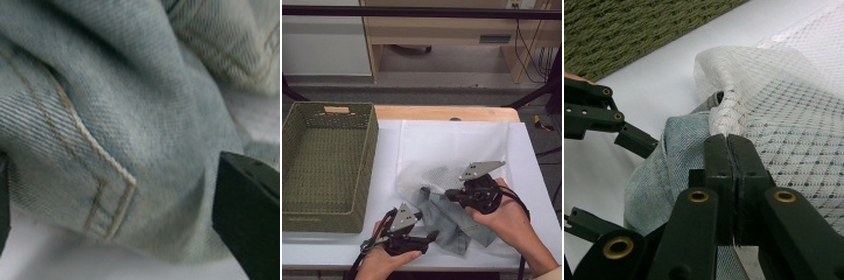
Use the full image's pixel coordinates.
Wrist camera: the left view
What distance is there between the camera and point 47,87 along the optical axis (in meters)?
0.090

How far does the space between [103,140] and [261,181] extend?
0.124 ft

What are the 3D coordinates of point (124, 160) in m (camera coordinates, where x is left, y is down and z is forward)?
(0.004, 0.005, 0.090)

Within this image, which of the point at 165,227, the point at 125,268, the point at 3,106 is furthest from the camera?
the point at 125,268

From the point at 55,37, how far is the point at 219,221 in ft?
0.207

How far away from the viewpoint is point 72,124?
85 millimetres

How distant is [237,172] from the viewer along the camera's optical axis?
8.8 centimetres

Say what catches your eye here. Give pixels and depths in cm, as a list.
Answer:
- jeans [88,101]: 8.7 cm

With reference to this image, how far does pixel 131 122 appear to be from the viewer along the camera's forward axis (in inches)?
3.44

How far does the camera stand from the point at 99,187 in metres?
0.088

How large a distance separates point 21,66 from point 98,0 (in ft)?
0.080

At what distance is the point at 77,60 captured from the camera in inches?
3.31

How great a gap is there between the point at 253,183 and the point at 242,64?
0.095 meters

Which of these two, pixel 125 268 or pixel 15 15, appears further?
pixel 125 268

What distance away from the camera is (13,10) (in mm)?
82

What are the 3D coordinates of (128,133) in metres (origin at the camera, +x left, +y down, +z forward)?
(0.003, -0.002, 0.086)

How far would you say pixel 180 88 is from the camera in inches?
3.61

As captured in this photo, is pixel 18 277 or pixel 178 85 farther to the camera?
pixel 18 277
